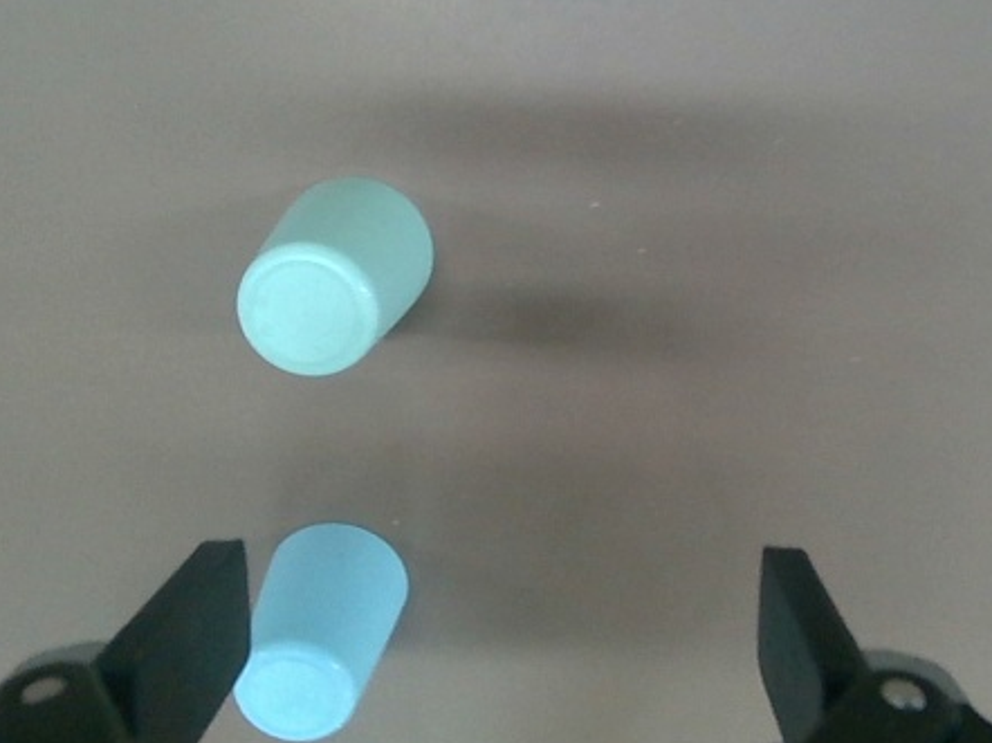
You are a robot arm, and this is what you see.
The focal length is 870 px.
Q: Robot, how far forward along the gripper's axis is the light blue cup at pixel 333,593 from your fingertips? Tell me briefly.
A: Around 24.6 cm forward.
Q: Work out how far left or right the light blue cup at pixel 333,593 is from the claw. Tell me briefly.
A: Estimate: 10.3 cm to the left.
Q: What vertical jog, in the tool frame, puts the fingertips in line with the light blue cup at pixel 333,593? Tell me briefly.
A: The light blue cup at pixel 333,593 is 13.8 cm down.
